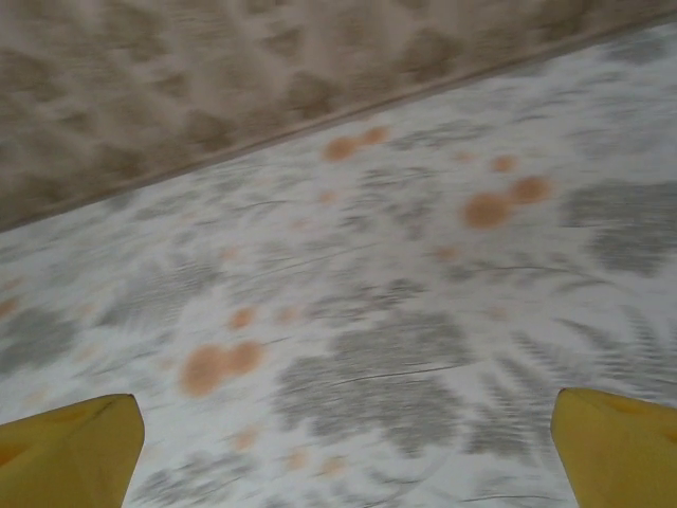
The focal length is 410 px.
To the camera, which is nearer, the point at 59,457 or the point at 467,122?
the point at 59,457

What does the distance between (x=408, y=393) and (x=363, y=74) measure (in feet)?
1.16

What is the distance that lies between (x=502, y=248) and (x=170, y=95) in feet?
1.34

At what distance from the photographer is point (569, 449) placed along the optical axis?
0.289 ft

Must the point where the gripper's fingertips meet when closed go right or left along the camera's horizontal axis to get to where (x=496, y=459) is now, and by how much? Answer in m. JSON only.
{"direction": "right", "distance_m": 0.095}

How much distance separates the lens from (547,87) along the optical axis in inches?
15.99

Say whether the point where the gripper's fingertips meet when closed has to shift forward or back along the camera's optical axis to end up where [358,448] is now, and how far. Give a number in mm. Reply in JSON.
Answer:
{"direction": "forward", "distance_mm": 193}

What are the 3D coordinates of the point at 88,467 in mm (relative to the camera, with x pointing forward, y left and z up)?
(76, 47, -40)

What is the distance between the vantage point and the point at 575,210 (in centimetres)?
32.6

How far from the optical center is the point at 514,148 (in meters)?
0.38

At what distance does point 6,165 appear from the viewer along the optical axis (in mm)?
562

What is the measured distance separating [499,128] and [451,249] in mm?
142

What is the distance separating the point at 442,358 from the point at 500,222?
0.12 metres

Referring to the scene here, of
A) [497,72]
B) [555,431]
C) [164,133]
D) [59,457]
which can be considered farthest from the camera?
[164,133]

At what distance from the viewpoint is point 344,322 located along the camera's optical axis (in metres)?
0.34

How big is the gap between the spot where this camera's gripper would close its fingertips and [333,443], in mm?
223

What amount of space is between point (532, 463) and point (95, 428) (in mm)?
253

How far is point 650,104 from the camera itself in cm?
35.5

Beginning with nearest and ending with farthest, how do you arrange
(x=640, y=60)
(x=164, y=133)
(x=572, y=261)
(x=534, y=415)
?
(x=534, y=415), (x=572, y=261), (x=640, y=60), (x=164, y=133)

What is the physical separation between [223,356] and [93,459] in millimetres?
297

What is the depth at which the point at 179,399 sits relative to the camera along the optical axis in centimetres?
35.6

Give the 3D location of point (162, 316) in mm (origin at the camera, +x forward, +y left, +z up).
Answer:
(414, 180, -64)

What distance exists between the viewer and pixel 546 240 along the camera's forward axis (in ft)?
1.05

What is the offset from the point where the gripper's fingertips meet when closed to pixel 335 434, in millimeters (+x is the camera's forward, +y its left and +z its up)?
(203, 5, -94)

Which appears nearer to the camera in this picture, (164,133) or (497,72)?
(497,72)

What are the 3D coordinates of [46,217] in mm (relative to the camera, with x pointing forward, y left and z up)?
(601, 435, 53)
